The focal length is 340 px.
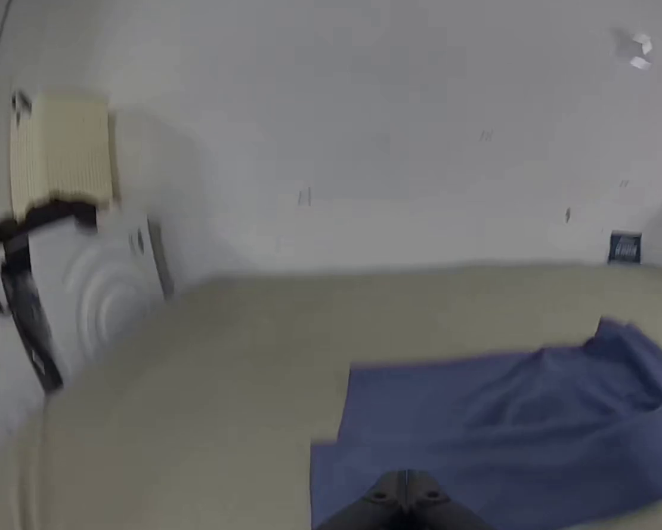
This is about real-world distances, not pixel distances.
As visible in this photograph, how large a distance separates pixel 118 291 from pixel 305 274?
2.039 feet

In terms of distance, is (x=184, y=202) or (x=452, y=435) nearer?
(x=452, y=435)

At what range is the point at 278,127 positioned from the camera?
1154 millimetres

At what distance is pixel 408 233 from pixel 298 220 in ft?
1.294

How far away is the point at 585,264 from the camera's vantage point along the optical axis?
982mm

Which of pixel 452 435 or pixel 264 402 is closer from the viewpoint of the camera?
pixel 452 435

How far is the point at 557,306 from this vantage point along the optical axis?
2.157ft

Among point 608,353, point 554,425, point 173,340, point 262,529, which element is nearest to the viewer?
point 262,529

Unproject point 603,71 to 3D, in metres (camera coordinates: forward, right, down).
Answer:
(0.908, 0.979, -0.849)

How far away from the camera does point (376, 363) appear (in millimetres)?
524

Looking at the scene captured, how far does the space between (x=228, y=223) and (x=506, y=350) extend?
3.495ft

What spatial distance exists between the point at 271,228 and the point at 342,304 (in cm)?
55.2

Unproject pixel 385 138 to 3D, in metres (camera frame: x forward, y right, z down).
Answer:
(1.117, 0.168, -0.438)

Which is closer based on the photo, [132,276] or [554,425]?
[554,425]

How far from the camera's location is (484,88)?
1.022 metres

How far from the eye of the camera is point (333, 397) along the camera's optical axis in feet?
1.476

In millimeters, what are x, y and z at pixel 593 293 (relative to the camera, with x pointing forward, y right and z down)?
(707, 685, 48)

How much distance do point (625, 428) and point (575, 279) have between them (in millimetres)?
707

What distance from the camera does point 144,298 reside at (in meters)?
1.116

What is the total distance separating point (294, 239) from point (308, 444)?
930mm

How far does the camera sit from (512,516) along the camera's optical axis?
0.712 ft

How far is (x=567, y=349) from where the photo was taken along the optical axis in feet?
1.487

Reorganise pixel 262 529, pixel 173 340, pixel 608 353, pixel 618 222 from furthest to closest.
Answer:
pixel 618 222, pixel 173 340, pixel 608 353, pixel 262 529
